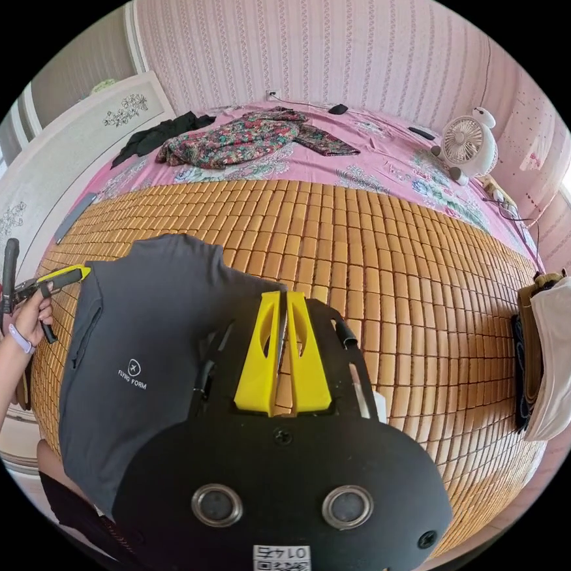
- Find the distance between the spot at pixel <241, 277> and the spot at pixel <213, 271>.
A. 35 millimeters
B. 50 millimeters
- A
- am i right that the spot at pixel <350, 364> is further from camera than the spot at pixel <241, 277>
A. Yes
B. No
- B
- depth from camera for the spot at pixel <328, 373>
A. 65 millimeters
B. 101 millimeters
- A
